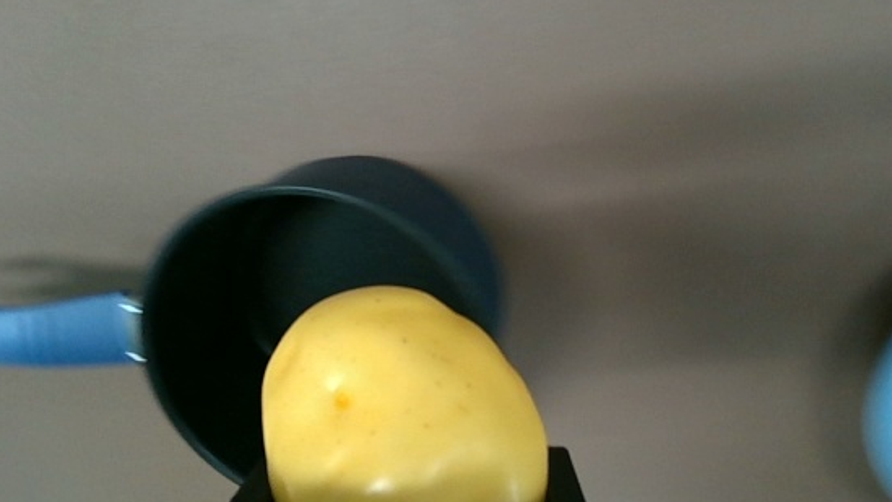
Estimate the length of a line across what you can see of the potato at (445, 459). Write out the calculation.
Physical size ≈ 5.9 cm
Opposite edges: (267, 459), (546, 459)
Apparent size = 546 - 267 = 279 px
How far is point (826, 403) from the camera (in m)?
0.340
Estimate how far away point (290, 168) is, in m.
0.344
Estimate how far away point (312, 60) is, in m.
0.322
